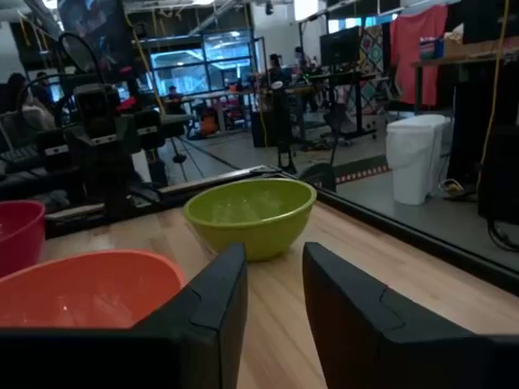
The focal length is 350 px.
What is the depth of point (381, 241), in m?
0.490
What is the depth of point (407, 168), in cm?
268.0
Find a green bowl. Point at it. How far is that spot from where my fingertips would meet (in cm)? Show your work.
Where the fingertips would meet: pixel (271, 256), depth ≈ 10.9 cm
Green bowl: pixel (253, 211), depth ≈ 57.8 cm
Ahead = object depth - fingertip depth = 57.8 - 10.9 = 46.9 cm
Right of the fingertips ≈ 1.5 cm
Down from the fingertips ≈ 0.6 cm
Distance = sqrt(ahead^2 + right^2 + down^2) = sqrt(46.9^2 + 1.5^2 + 0.6^2) = 46.9 cm
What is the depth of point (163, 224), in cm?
67.0
